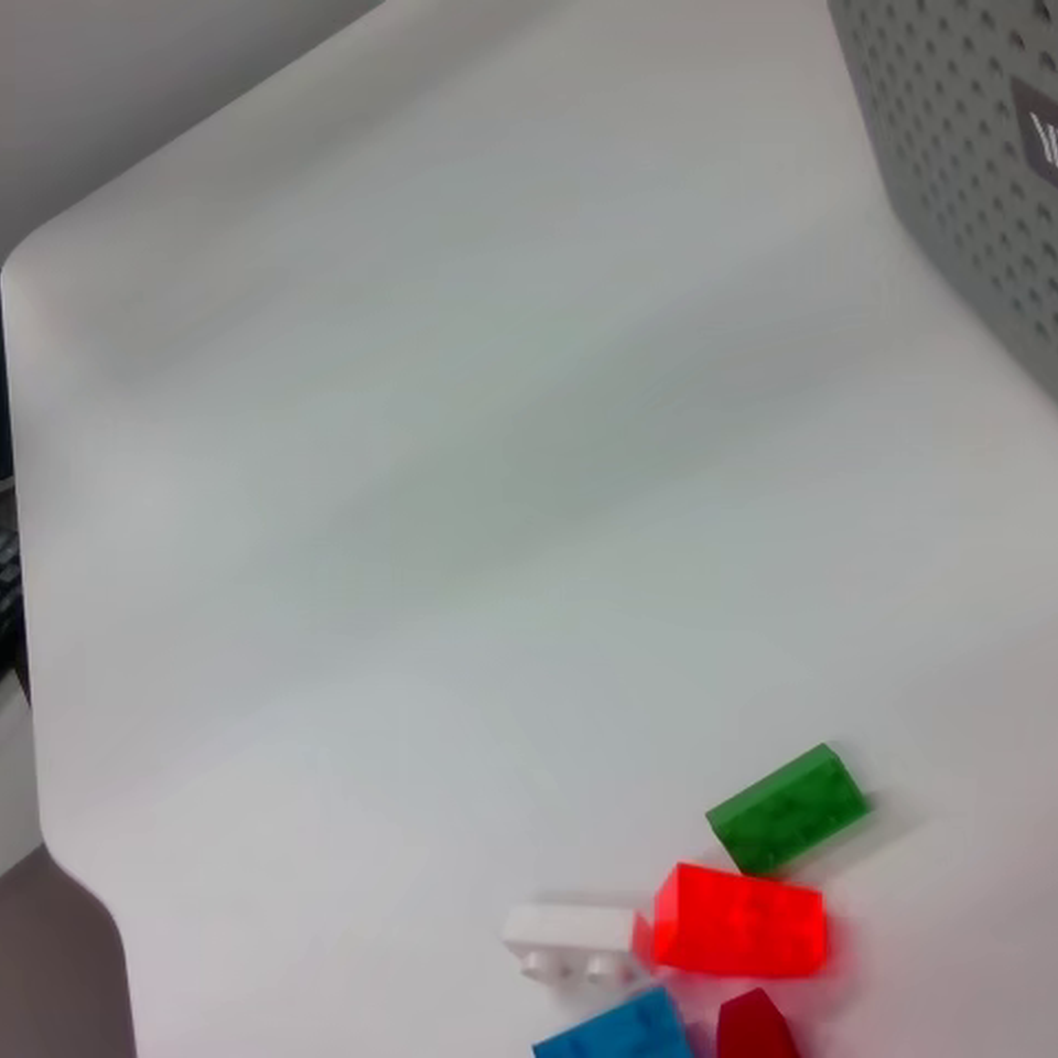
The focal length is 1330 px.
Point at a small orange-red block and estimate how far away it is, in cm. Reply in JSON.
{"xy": [726, 924], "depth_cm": 28.0}
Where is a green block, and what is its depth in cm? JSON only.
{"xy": [807, 799], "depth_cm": 29.5}
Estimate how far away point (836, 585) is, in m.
0.34
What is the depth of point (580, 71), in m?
0.54
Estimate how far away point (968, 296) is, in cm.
35.4
